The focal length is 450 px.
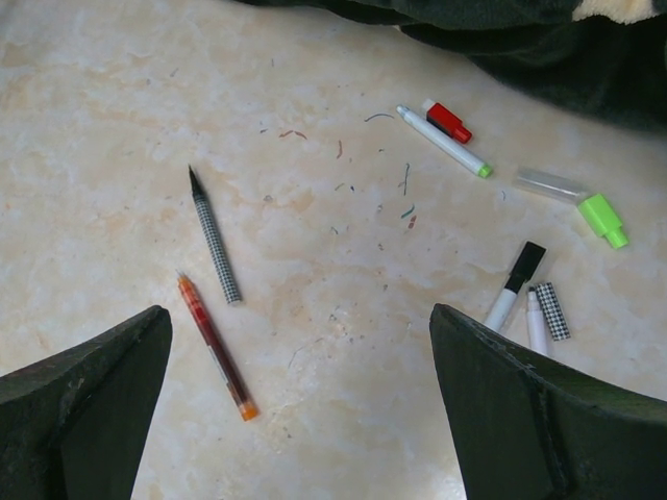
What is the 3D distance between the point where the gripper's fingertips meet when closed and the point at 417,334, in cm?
16.7

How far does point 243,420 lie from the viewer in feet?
1.00

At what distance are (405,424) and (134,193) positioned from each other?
0.28 m

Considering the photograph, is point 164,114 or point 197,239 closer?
point 197,239

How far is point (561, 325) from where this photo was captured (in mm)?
278

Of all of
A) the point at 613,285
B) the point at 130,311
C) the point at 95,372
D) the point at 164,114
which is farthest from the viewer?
the point at 164,114

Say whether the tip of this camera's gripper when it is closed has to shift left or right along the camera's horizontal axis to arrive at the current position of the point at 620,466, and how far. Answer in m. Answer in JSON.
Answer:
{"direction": "right", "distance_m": 0.049}

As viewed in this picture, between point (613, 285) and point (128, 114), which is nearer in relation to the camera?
point (613, 285)

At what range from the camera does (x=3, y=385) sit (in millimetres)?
79

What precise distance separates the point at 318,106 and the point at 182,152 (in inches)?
4.64

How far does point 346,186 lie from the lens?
1.090 feet

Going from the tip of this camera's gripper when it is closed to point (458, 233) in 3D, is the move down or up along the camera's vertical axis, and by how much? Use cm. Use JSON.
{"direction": "up", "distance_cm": 3.2}

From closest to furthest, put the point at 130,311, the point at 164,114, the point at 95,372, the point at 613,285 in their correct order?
the point at 95,372, the point at 613,285, the point at 130,311, the point at 164,114

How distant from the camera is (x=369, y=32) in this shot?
0.36 m

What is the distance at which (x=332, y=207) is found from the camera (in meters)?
0.33

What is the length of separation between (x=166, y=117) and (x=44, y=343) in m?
0.21

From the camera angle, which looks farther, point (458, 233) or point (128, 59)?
point (128, 59)

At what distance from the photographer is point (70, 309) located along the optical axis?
1.160ft

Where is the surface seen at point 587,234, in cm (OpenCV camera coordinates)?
(16.1, -1.0, 29.3)

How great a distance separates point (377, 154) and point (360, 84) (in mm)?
61

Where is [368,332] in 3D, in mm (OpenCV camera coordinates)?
(23, 56, 305)

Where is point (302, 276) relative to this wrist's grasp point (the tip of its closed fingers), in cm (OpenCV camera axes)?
(-1.2, -0.2, 17.4)

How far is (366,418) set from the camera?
11.51 inches

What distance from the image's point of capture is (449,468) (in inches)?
10.88

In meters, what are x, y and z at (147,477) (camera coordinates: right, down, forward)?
(-0.132, 0.161, 0.310)

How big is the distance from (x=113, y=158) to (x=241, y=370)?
0.710 feet

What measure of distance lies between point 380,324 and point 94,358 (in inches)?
8.97
